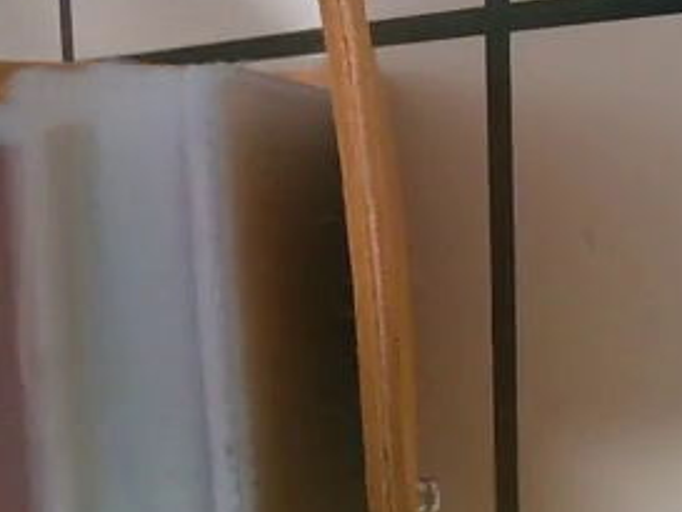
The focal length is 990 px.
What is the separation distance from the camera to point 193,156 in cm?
9.3

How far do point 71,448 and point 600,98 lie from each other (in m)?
0.077

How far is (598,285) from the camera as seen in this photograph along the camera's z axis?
0.424ft

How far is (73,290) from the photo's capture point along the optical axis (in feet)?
0.327

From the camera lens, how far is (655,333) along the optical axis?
124mm

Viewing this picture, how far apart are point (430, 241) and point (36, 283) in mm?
62

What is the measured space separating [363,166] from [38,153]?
3.4 centimetres

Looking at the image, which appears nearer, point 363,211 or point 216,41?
point 363,211

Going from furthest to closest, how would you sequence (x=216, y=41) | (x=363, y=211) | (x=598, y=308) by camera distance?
(x=216, y=41) → (x=598, y=308) → (x=363, y=211)

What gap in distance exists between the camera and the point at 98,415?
0.101 meters

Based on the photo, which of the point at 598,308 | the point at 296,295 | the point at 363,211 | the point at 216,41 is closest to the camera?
the point at 363,211

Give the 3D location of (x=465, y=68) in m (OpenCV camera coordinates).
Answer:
(0.018, -0.027, 0.139)

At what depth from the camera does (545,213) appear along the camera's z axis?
0.133 metres

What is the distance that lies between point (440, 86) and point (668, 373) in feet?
0.167

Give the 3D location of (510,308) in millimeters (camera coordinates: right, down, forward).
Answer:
(24, 7, 138)

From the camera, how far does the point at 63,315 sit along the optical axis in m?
0.101

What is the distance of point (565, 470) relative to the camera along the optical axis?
0.135 metres

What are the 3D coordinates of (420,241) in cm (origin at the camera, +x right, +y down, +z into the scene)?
(1.2, -0.2, 14.6)

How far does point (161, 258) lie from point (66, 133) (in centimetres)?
1.6

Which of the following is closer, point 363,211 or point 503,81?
point 363,211

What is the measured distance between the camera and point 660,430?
0.412 feet

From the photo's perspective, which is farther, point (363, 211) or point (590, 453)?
point (590, 453)

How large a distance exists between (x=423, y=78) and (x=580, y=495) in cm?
6.3
